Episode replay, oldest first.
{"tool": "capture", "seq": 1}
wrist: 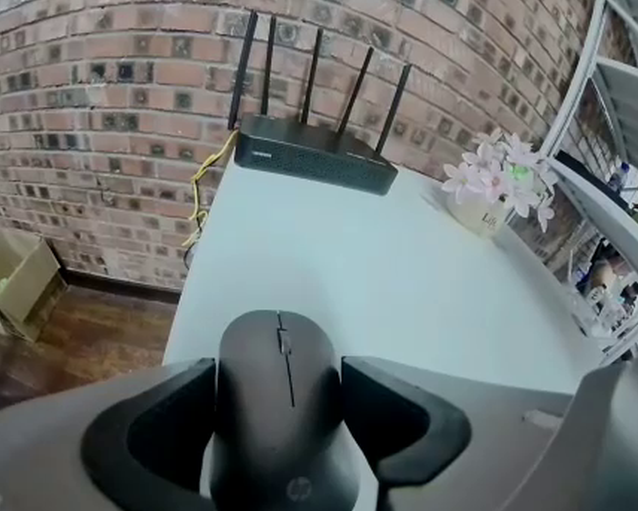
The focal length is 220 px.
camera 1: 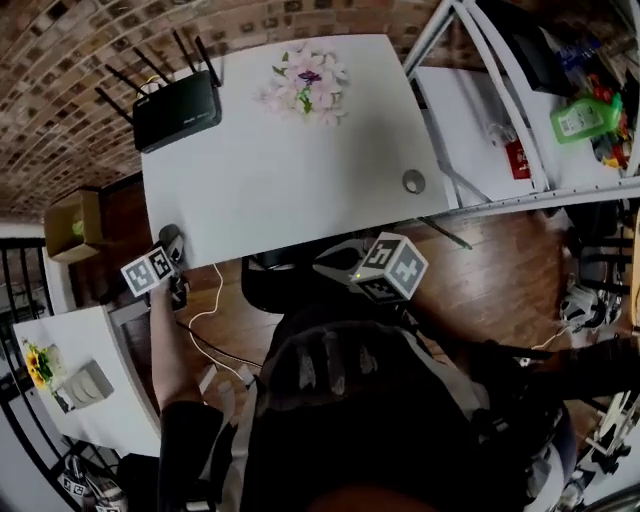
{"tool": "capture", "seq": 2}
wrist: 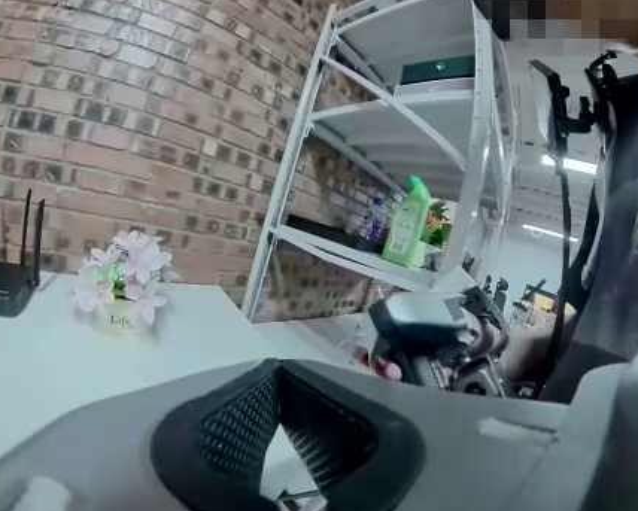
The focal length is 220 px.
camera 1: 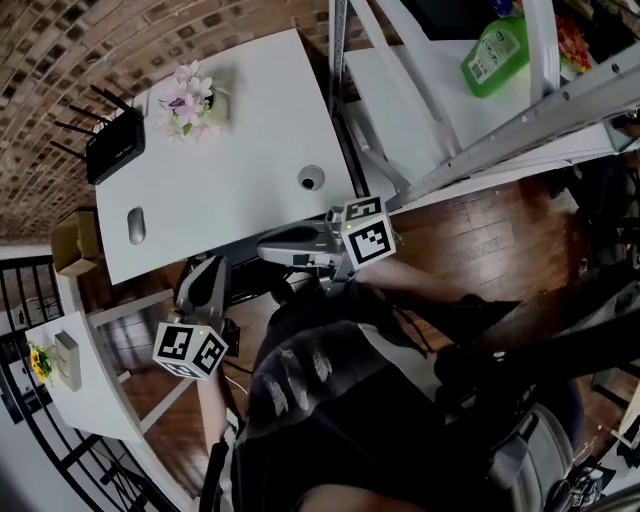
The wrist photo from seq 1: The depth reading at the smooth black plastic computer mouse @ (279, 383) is 10.0 centimetres.
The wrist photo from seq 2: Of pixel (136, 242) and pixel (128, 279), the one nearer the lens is pixel (128, 279).
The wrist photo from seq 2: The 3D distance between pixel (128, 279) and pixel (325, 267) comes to 93.8 centimetres.
